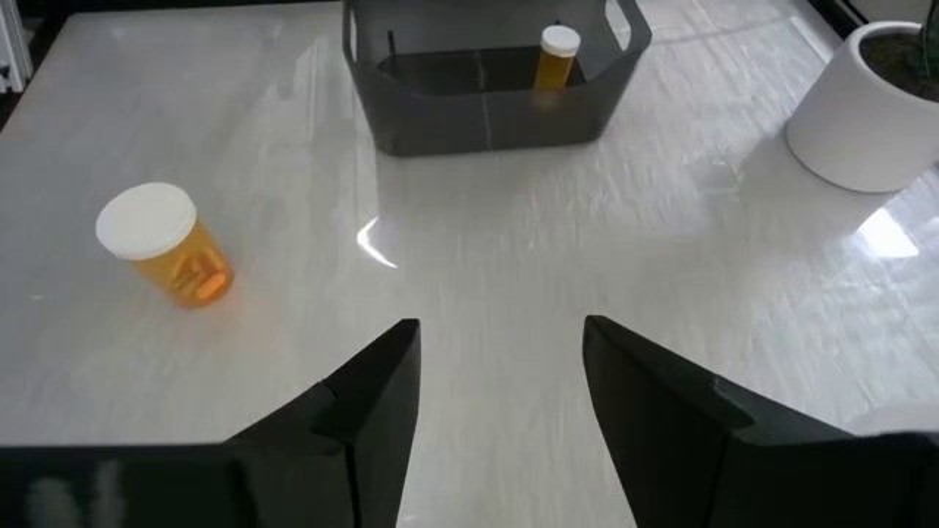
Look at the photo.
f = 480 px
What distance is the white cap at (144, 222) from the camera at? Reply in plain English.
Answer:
Somewhere near 0.239m.
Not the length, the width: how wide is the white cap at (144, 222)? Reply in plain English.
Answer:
Roughly 0.043m.
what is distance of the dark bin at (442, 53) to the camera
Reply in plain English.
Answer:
Close to 0.404m.
